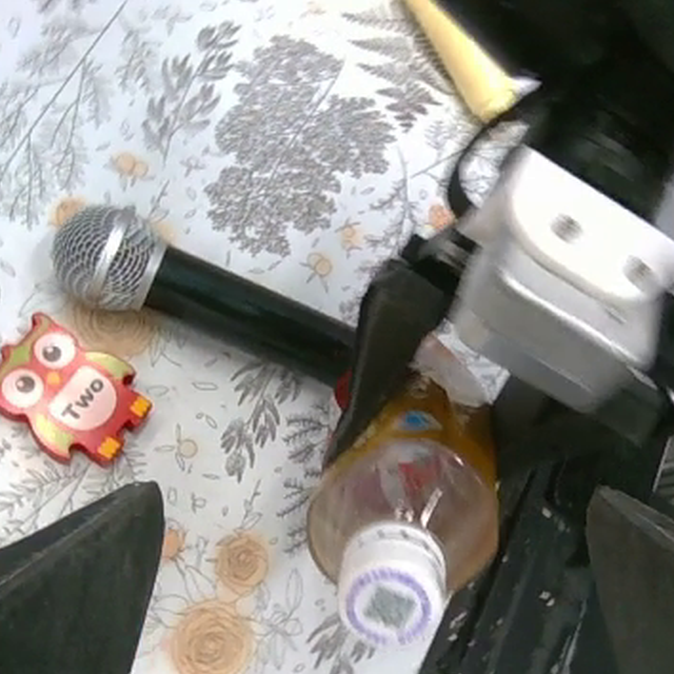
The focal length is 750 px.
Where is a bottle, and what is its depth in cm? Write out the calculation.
Location: (404, 513)
Endpoints: (349, 451), (491, 560)
Apparent span = √((491 - 349)² + (560 - 451)²) = 179 px
Physical span ≈ 6.0 cm
Distance from the camera = focal length × physical span / apparent span = 750 × 6.0 / 179 = 25.1 cm
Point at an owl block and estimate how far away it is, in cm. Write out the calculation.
Location: (75, 396)
Endpoints: (6, 345), (120, 434)
Apparent span = √((120 - 6)² + (434 - 345)²) = 145 px
Physical span ≈ 6.5 cm
Distance from the camera = focal length × physical span / apparent span = 750 × 6.5 / 145 = 33.6 cm
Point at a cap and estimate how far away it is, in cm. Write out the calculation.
Location: (391, 574)
Endpoints: (393, 522), (393, 646)
Apparent span = 646 - 522 = 124 px
Physical span ≈ 3.4 cm
Distance from the camera = focal length × physical span / apparent span = 750 × 3.4 / 124 = 20.6 cm
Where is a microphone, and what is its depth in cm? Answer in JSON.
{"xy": [113, 263], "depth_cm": 34.0}
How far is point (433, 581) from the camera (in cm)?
20.5
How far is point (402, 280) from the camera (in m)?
0.219
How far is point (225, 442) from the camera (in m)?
0.391
